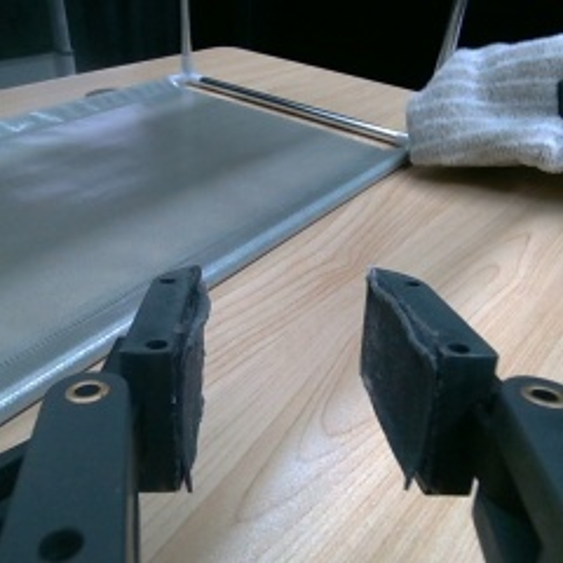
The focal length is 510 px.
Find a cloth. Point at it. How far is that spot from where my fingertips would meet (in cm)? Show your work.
Where the fingertips would meet: pixel (279, 316), depth ≈ 11.4 cm
Cloth: pixel (484, 123), depth ≈ 33.8 cm
Ahead = object depth - fingertip depth = 33.8 - 11.4 = 22.4 cm
Right of the fingertips ≈ 15.6 cm
Down from the fingertips ≈ -11.4 cm
Total distance = √(ahead² + right² + down²) = √(22.4² + 15.6² + (-11.4)²) = 29.6 cm
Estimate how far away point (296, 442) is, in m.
0.18
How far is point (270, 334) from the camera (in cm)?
22.5
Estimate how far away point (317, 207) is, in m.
0.31
